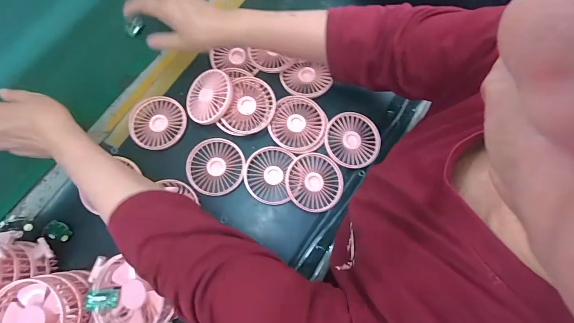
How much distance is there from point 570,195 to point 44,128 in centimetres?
47.0

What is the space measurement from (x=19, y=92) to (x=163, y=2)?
0.208 meters

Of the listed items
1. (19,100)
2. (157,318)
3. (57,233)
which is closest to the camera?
(157,318)

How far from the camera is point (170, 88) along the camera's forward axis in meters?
0.488

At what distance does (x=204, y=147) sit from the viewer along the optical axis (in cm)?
46.8

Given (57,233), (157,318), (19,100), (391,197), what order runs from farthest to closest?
1. (57,233)
2. (19,100)
3. (157,318)
4. (391,197)

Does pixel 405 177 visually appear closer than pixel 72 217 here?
Yes

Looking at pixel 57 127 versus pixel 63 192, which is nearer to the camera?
pixel 57 127

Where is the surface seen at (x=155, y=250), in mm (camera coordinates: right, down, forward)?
(-120, 81, 271)

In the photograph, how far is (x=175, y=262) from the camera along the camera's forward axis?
25.8 cm

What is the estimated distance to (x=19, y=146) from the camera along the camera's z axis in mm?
358

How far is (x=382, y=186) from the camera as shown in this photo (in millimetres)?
319

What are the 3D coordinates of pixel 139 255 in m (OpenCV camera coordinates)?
(-0.137, 0.087, 0.277)

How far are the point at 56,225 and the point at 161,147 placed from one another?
0.175 metres

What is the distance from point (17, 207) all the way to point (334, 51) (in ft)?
1.697

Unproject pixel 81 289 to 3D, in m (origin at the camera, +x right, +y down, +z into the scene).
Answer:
(-0.246, 0.153, 0.355)

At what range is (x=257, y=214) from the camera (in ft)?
1.482

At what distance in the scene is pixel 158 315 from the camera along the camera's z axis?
322 mm

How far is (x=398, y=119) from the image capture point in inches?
19.28

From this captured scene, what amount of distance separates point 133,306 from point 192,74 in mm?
346

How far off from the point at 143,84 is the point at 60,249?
10.82 inches

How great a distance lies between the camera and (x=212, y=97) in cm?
45.0

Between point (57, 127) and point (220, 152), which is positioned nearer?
point (57, 127)
